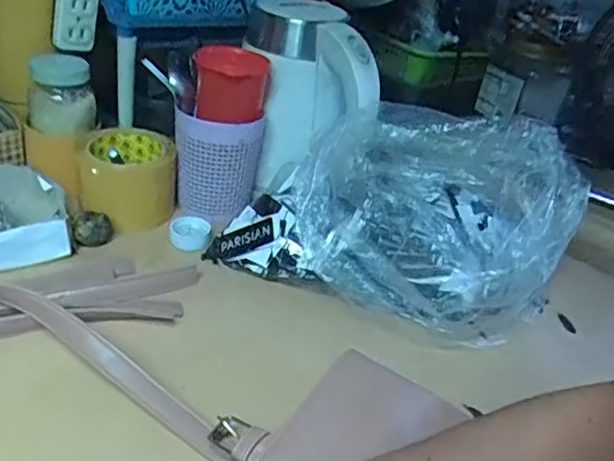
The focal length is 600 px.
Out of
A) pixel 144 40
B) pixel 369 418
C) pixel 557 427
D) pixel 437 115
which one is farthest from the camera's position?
pixel 144 40

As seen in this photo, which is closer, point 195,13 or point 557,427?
point 557,427

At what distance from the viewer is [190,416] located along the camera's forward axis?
0.422 metres

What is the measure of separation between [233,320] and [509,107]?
2.367ft

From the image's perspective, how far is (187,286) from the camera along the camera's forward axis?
1.773 ft

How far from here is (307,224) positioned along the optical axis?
53.3cm

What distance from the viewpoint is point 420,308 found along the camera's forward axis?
0.527 meters

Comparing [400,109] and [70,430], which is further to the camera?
[400,109]

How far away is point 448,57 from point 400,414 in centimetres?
77.4

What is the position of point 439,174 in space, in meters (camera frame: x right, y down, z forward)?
(0.138, -0.059, 0.627)

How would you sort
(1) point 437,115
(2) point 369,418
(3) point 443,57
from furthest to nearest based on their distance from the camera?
(3) point 443,57
(1) point 437,115
(2) point 369,418

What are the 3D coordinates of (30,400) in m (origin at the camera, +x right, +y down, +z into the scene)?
(-0.195, 0.120, 0.416)

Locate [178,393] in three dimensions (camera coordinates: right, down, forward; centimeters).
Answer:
(-9.7, 12.2, 44.7)

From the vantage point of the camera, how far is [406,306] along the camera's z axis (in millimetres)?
526

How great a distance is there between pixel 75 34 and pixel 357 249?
400mm

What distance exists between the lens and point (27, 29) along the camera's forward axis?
0.638 m

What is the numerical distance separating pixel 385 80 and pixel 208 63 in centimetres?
47.5

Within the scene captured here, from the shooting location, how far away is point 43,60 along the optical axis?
0.628 m

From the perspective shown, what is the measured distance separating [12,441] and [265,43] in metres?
0.461

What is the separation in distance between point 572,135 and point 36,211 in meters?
0.920

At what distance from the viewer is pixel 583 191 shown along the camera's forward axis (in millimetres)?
576

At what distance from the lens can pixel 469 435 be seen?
1.063ft

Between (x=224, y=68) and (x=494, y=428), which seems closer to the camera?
(x=494, y=428)
